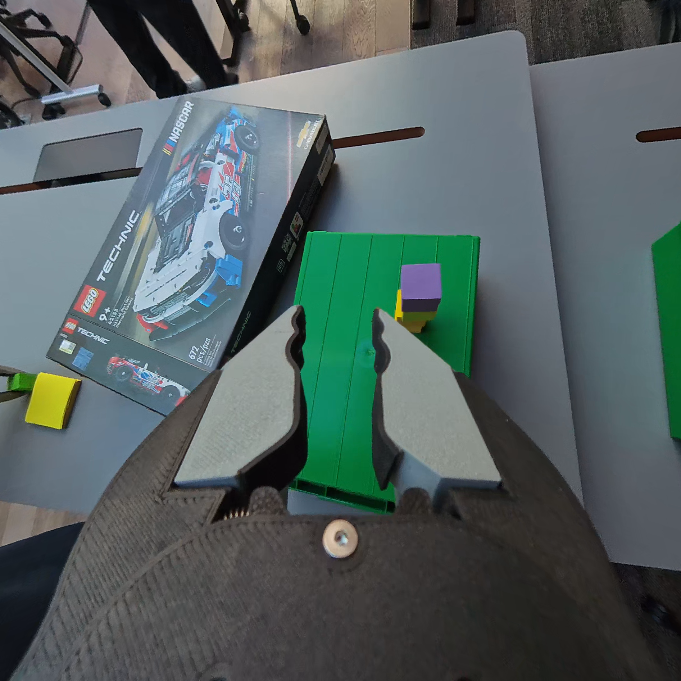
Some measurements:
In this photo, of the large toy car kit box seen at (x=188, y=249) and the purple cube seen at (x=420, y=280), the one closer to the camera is the purple cube.
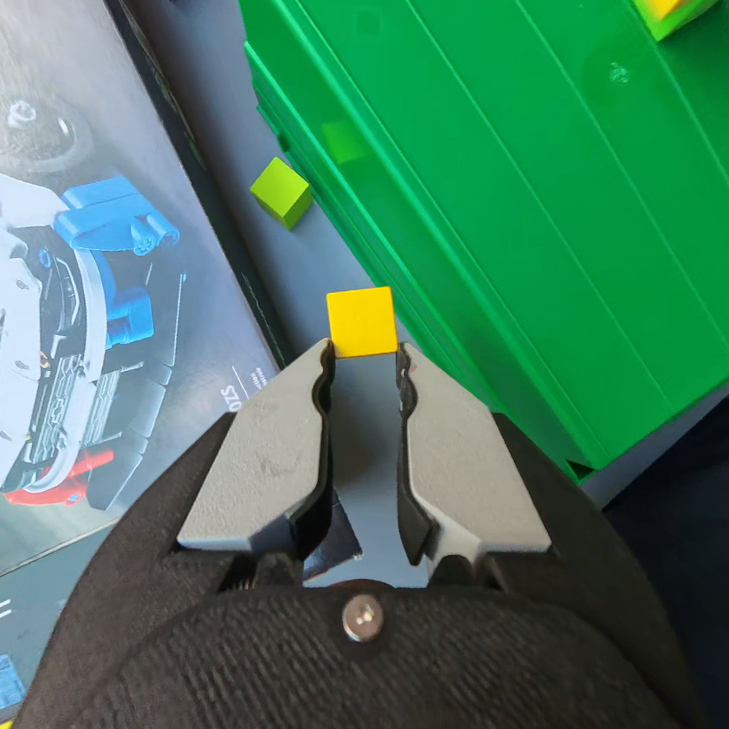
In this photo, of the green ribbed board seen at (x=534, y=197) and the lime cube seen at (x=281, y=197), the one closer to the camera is the green ribbed board.
